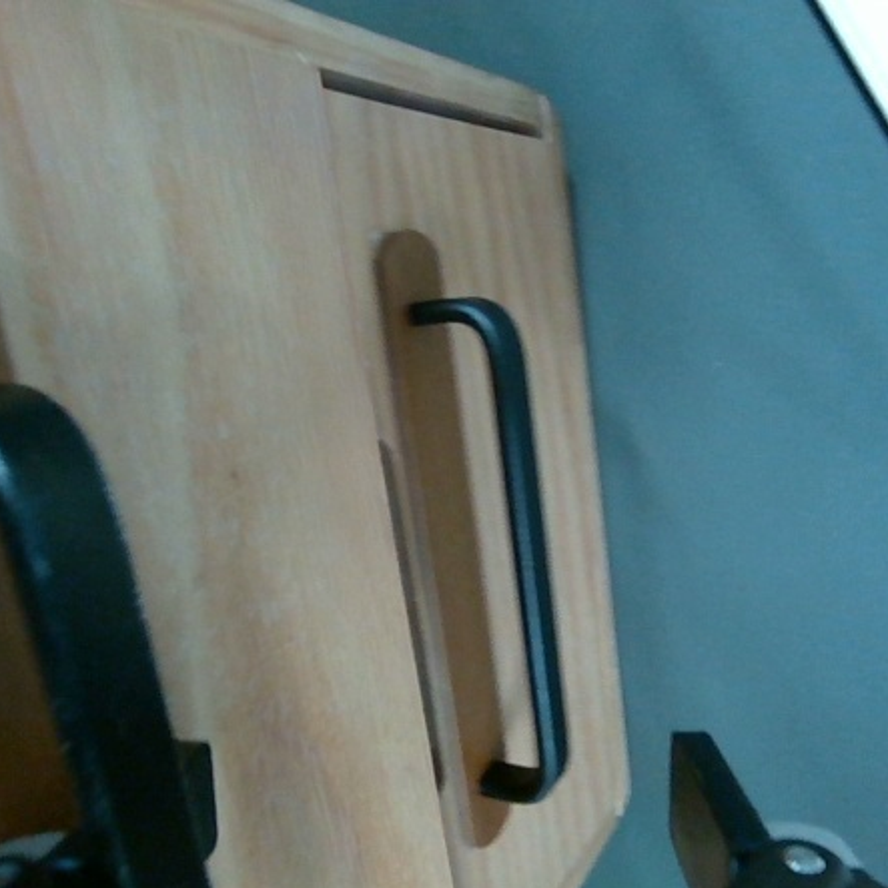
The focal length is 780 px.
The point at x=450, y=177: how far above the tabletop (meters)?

About 0.097 meters.

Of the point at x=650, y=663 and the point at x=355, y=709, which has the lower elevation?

The point at x=650, y=663.

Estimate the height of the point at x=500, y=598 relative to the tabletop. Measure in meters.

About 0.109 meters.

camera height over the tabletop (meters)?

About 0.328 meters.

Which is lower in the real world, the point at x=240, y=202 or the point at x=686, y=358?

The point at x=686, y=358.

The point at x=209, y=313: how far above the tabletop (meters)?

About 0.208 meters.

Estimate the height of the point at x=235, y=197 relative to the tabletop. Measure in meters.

About 0.193 meters.

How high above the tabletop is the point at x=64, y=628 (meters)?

About 0.285 meters.

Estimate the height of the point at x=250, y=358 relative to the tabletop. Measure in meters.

About 0.199 meters.

